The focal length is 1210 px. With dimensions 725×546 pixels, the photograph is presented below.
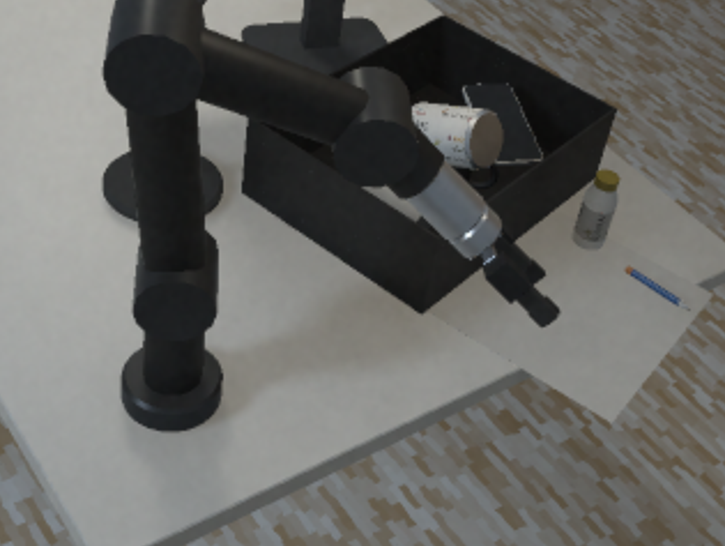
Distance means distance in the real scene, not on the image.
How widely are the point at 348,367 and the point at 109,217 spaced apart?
36.7 cm

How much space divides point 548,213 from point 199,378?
0.572 metres

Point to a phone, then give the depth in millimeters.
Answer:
(512, 118), 1616 millimeters

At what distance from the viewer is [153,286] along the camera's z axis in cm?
113.6

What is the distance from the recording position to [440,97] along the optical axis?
178.1 centimetres

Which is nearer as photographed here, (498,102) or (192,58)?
(192,58)

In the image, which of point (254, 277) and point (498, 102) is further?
point (498, 102)

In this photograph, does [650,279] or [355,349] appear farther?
[650,279]

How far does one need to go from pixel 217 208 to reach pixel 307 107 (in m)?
0.493

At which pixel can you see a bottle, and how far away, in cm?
[597,210], 152.7 cm

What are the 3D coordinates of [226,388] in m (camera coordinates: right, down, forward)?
(-0.146, 0.123, 1.322)

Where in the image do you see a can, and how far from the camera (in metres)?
[461, 134], 1.438 metres

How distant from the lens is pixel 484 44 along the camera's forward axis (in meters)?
1.702

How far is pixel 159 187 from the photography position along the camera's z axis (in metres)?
1.073

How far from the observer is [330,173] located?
143.3cm

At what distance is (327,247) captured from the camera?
4.924 ft

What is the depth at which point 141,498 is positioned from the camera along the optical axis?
120.6 cm

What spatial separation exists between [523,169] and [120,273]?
0.582 m

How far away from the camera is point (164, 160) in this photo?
3.452 ft

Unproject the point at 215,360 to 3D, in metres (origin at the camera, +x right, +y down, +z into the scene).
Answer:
(-0.156, 0.092, 1.302)
